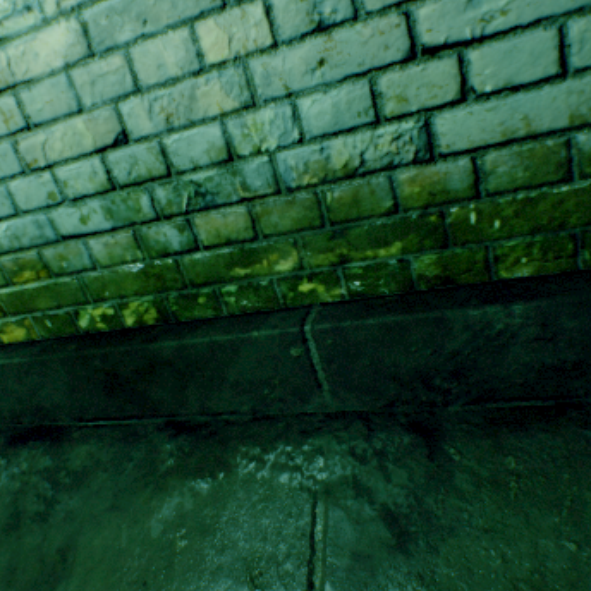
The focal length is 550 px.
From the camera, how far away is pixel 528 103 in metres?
1.00

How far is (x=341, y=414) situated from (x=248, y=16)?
859 millimetres

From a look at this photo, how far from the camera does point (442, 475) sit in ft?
3.59

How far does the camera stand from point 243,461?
1.26 m

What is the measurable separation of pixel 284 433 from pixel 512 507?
1.62ft

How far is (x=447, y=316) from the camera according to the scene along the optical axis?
3.65 feet

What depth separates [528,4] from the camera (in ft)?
3.04

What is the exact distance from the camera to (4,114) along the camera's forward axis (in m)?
1.25

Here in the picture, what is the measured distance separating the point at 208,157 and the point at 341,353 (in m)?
0.52

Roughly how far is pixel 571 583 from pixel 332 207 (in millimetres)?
802

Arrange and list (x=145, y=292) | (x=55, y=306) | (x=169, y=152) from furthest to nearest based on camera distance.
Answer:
(x=55, y=306), (x=145, y=292), (x=169, y=152)

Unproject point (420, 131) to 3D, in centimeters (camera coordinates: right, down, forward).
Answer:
(23, -31, 106)

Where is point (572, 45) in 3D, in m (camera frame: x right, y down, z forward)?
(0.45, -0.41, 0.94)

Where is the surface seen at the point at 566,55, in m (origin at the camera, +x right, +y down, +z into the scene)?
(0.44, -0.40, 0.95)

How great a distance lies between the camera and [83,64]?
1.15 metres

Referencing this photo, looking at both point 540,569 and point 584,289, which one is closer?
point 540,569

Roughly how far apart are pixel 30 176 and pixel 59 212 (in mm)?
108

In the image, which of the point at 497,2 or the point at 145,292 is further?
the point at 145,292

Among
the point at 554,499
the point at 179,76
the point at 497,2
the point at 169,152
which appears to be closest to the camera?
the point at 497,2

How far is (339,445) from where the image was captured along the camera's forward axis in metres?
1.20

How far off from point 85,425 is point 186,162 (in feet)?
2.73

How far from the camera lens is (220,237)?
4.18ft
